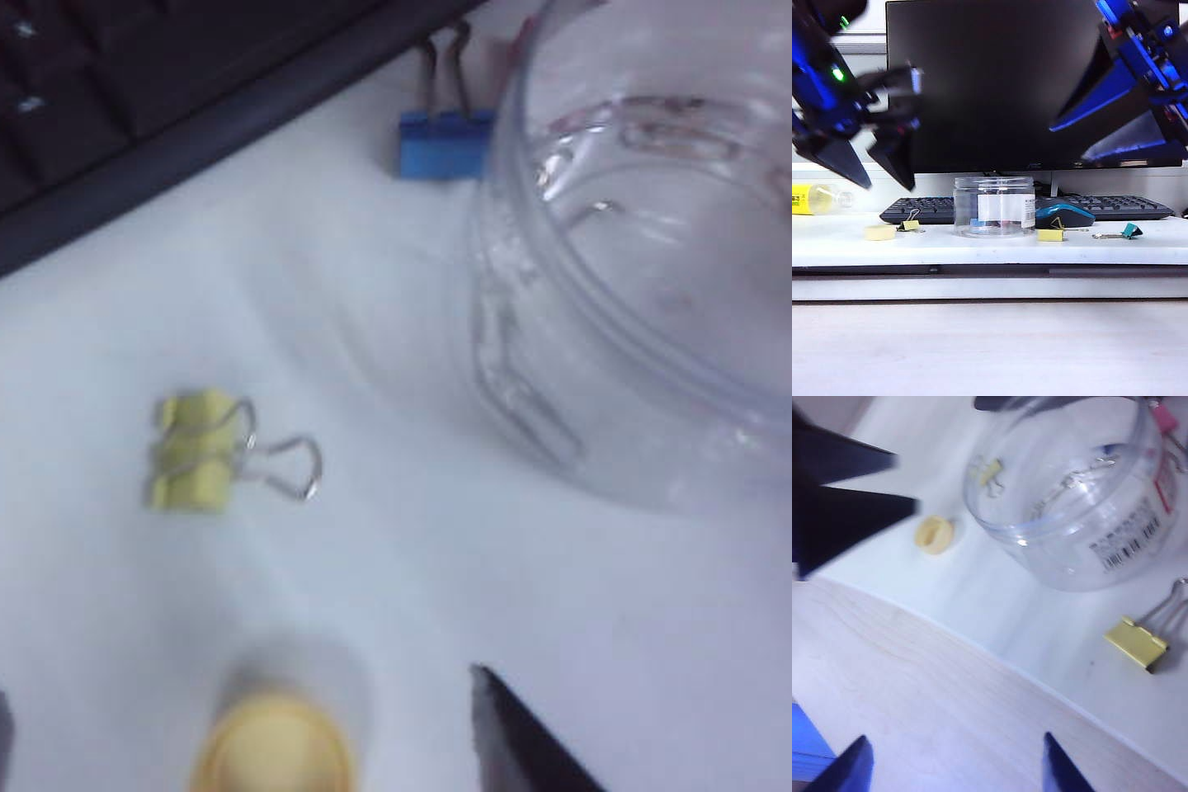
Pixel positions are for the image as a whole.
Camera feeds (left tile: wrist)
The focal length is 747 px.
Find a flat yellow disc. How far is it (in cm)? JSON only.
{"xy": [275, 753], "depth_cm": 15.1}
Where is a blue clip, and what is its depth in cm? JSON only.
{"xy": [440, 143], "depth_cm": 18.7}
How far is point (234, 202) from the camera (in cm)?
19.4
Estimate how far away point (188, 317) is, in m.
0.185
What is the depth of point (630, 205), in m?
0.187
